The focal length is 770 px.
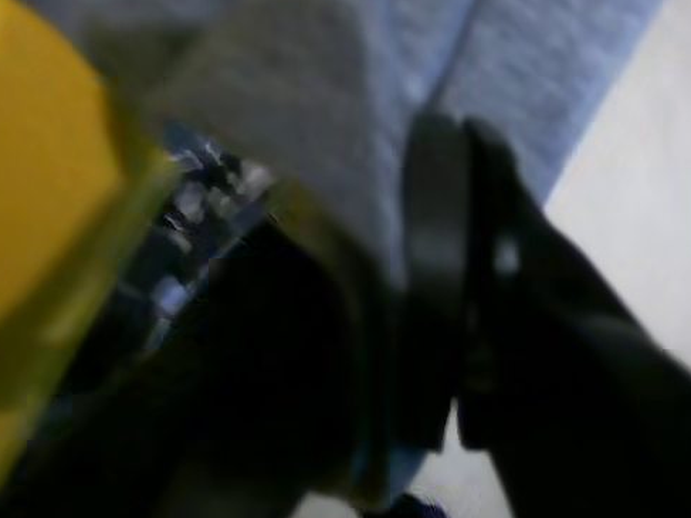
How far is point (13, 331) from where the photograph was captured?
0.692 ft

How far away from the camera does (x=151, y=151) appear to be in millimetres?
201

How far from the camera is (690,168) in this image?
0.917 meters

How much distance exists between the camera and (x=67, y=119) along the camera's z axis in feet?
0.631

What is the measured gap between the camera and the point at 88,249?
0.679ft

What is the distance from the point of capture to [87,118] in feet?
0.634

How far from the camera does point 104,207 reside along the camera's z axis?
0.203 metres

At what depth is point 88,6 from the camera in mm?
178
